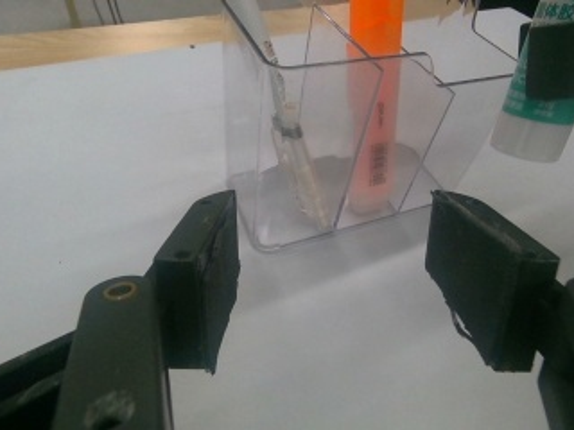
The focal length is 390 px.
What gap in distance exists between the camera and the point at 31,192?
0.212 metres

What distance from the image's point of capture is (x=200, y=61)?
12.54 inches

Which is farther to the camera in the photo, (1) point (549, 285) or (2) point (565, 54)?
(2) point (565, 54)

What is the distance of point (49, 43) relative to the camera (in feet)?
1.154

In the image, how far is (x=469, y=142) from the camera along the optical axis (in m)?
0.194

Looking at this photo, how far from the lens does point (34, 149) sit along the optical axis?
9.22 inches

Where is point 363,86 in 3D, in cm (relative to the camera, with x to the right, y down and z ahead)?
(2.7, -4.6, 13.8)

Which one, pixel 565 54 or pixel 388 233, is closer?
pixel 565 54

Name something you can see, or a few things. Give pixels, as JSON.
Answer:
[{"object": "clear plastic divided holder", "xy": [336, 135]}]

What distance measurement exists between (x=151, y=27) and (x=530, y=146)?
376mm

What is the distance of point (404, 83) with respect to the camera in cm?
14.4

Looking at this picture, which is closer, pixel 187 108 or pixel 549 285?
pixel 549 285

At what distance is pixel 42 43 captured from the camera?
0.350 metres

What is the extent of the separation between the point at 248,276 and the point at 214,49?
0.756ft

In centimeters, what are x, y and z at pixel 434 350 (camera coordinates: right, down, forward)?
(6.6, 6.1, 17.2)

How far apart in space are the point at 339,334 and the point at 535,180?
0.605 ft

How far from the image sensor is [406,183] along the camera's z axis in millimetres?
200

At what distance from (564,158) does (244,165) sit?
245 millimetres
